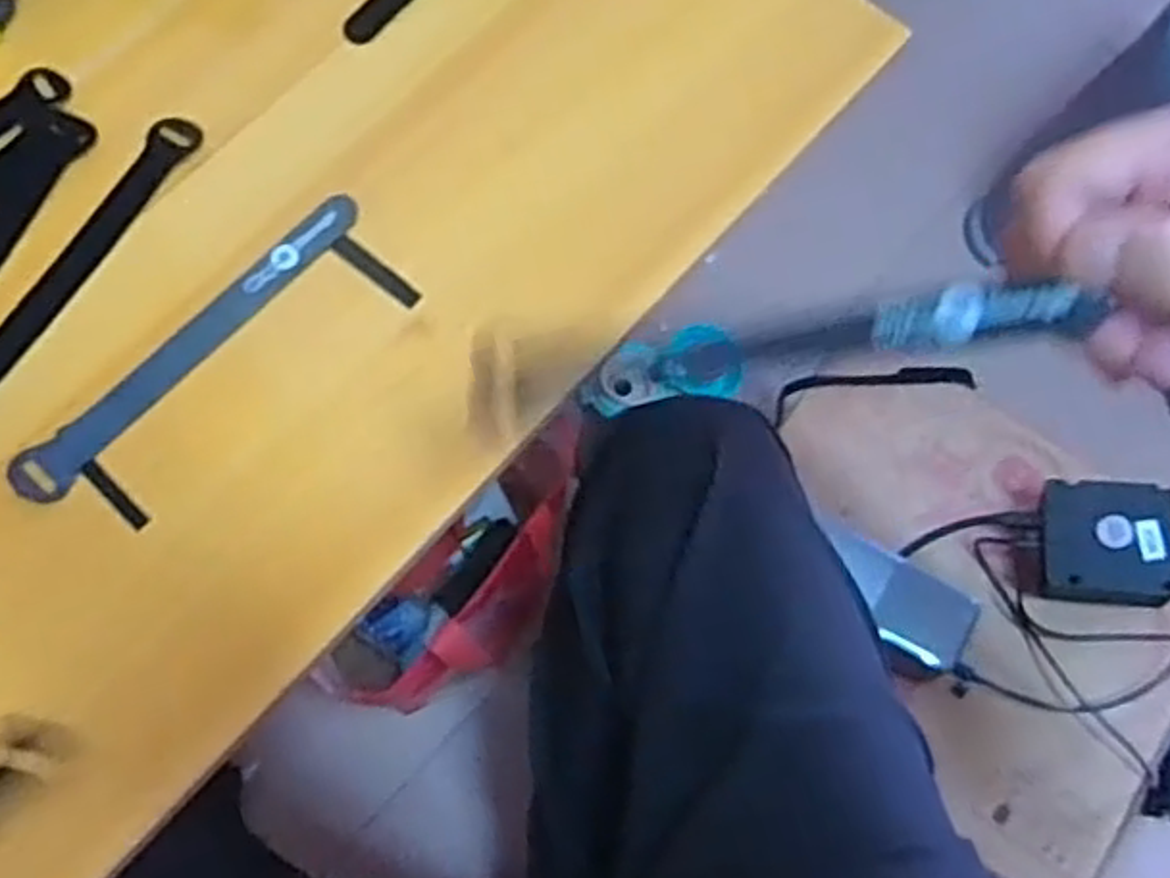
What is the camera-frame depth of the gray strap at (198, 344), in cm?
52.9
